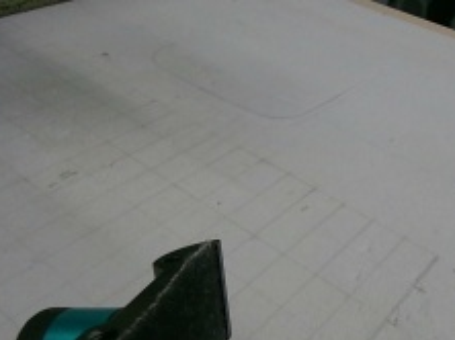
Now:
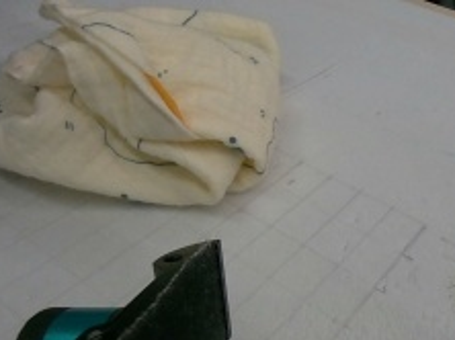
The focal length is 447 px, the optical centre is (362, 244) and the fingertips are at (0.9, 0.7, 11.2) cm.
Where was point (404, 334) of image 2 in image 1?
out of view
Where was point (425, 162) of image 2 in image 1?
[437, 191]
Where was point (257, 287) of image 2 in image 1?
[268, 317]
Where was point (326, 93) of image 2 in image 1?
[341, 118]
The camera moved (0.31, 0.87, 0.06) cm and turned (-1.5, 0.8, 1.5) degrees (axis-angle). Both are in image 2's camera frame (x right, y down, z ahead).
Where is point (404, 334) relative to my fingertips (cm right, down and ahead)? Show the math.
In image 1: out of view, so can't triangulate
Estimated depth ~ 17.9 cm
Right of the camera = (x - centre x) * depth / focal length = (404 - 362) * 17.9 / 447 = 1.7 cm
Down from the camera = (y - centre y) * depth / focal length = (334 - 244) * 17.9 / 447 = 3.6 cm
From the fingertips = (right, down, depth) - fingertips = (1.7, 3.6, 17.9) - (0.9, 0.7, 11.2) = (0.8, 2.9, 6.7) cm
Between the fingers? no
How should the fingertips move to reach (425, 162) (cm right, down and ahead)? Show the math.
In image 1: (437, 191)
Lens distortion: small
With the camera's turn undone = (437, 191) rotated by (1.5, -0.8, -1.5) degrees = (429, 177)
Shift in y = 177 - 162 = 15 px
Pixels from centre = 177 - 244 = -67 px
Depth = (focal length * move down - pixels from centre * move ahead) / shift = (447 * 0.87 - (-67) * 0.06) / 15 = (388.89 - (-4.02)) / 15 = 392.91 / 15 = 26.2 cm
Right of the camera = (x - centre x) * depth / focal length = (425 - 362) * 26.2 / 447 = 3.7 cm
Down from the camera = (y - centre y) * depth / focal length = (162 - 244) * 26.2 / 447 = -4.8 cm
From the fingertips = (right, down, depth) - fingertips = (3.7, -4.8, 26.2) - (0.9, 0.7, 11.2) = (2.8, -5.5, 15.0) cm
Between the fingers? no
